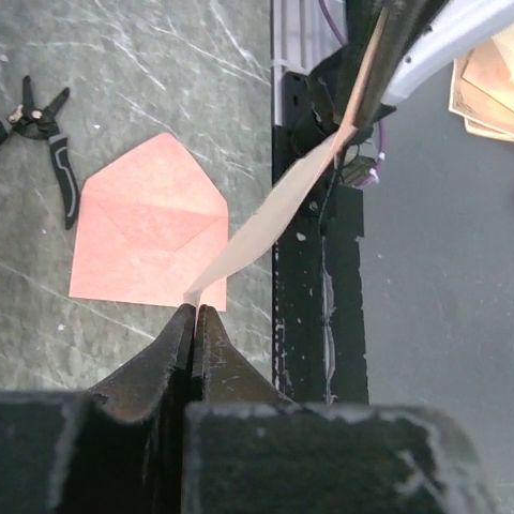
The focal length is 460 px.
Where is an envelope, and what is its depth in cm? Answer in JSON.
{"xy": [153, 206], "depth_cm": 50.8}
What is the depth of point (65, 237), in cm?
47.2
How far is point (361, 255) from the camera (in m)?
0.580
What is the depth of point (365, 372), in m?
0.539
